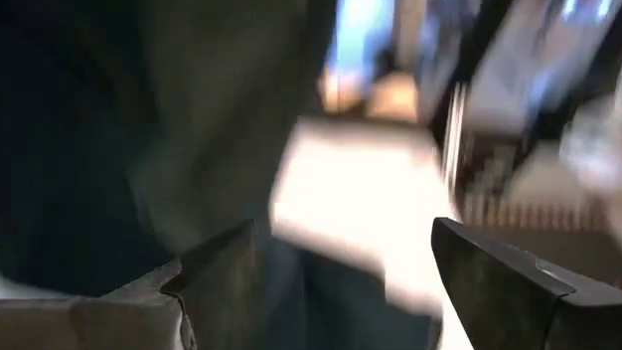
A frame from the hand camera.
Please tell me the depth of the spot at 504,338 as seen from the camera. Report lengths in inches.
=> 2.8 in.
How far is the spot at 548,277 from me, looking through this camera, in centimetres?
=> 6.3 cm.
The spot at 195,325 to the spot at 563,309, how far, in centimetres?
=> 6.8 cm.
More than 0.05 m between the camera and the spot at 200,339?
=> Yep.
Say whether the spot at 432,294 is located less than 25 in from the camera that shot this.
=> Yep.
